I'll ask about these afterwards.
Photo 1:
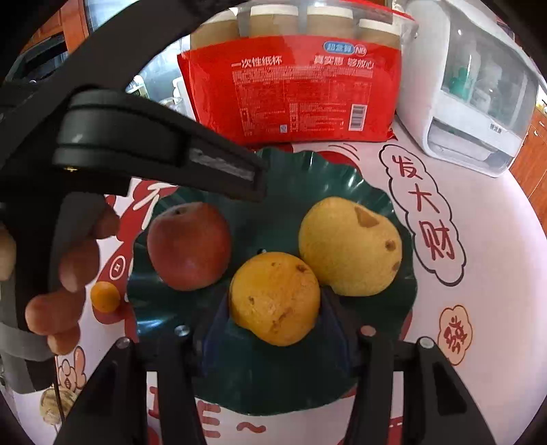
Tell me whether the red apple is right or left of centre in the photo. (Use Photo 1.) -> Left.
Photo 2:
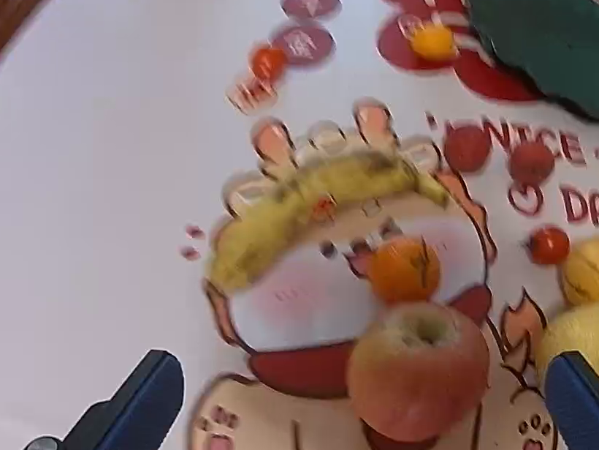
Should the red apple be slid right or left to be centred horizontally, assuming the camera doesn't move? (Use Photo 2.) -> Left.
